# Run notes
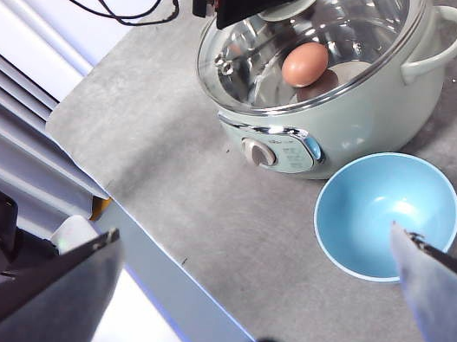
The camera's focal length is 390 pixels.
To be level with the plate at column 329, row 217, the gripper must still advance 0.22 meters.
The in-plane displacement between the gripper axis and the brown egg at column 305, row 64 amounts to 0.05 meters to the right and 0.02 meters up.
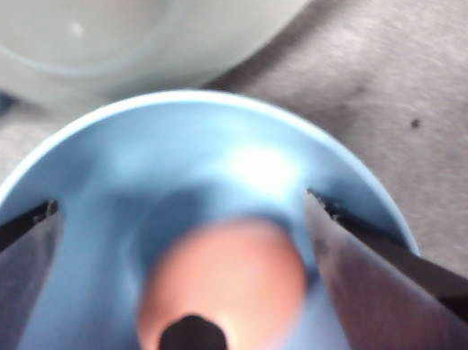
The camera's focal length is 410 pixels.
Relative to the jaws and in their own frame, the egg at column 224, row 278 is 0.01 meters to the right, 0.01 meters down and 0.02 meters back.
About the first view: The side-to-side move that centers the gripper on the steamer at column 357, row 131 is 0.09 meters to the right.
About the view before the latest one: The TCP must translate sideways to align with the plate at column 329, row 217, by 0.07 meters to the right.
